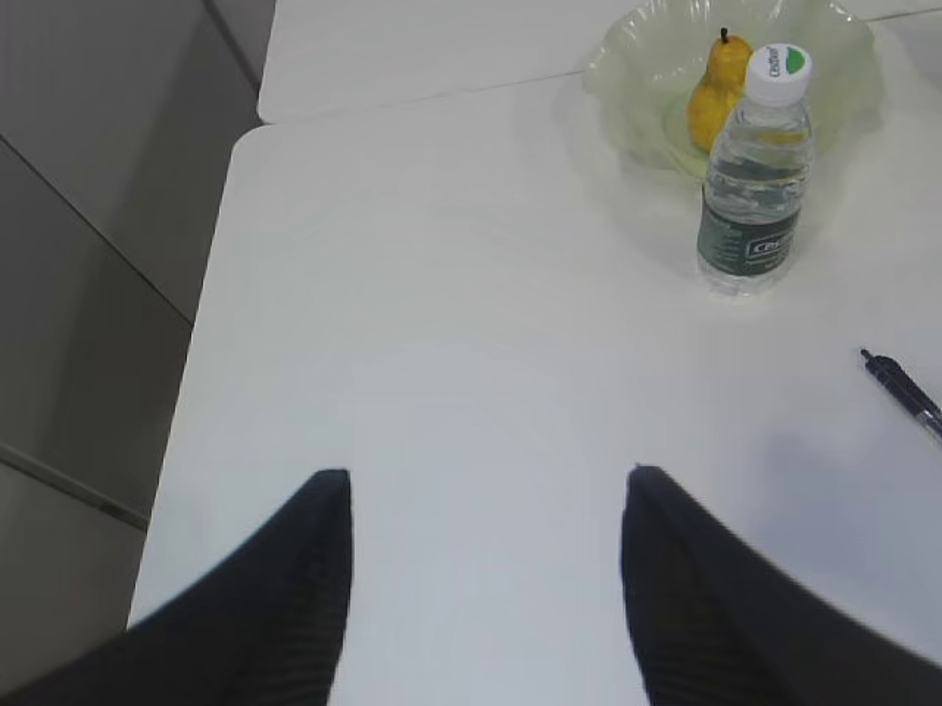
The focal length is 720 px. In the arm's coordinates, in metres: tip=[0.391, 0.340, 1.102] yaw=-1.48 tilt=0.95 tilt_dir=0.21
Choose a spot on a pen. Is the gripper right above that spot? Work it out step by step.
Pen: at (885, 368)
Going straight down, the gripper lands: below the picture
Error right in the picture ≈ 0.204 m
Error up in the picture ≈ 0.191 m
Picture right, in the arm's axes = (cos(yaw), sin(yaw)) = (cos(-1.48), sin(-1.48)) = (0.091, -0.996)
Picture up, in the arm's axes = (-sin(yaw), cos(yaw)) = (0.996, 0.091)
Move = error right · picture right + error up · picture up = 0.204 · (0.091, -0.996) + 0.191 · (0.996, 0.091) = (0.209, -0.186) m
Goal = tip + move = (0.391, 0.340) + (0.209, -0.186) = (0.600, 0.154) m
Distance to move = √(0.209² + (-0.186)²) = 0.280 m
Lined up (within 0.02 m)? 0.280 ≥ 0.02, so no
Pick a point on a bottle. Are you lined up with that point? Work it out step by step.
Bottle: at (763, 150)
Going straight down, the gripper lands: below the picture
Error right in the picture ≈ 0.128 m
Error up in the picture ≈ 0.269 m
Picture right, in the arm's axes = (cos(yaw), sin(yaw)) = (cos(-1.48), sin(-1.48)) = (0.091, -0.996)
Picture up, in the arm's axes = (-sin(yaw), cos(yaw)) = (0.996, 0.091)
Move = error right · picture right + error up · picture up = 0.128 · (0.091, -0.996) + 0.269 · (0.996, 0.091) = (0.280, -0.103) m
Goal = tip + move = (0.391, 0.340) + (0.280, -0.103) = (0.671, 0.237) m
Distance to move = √(0.280² + (-0.103)²) = 0.298 m
Lined up (within 0.02 m)? 0.298 ≥ 0.02, so no
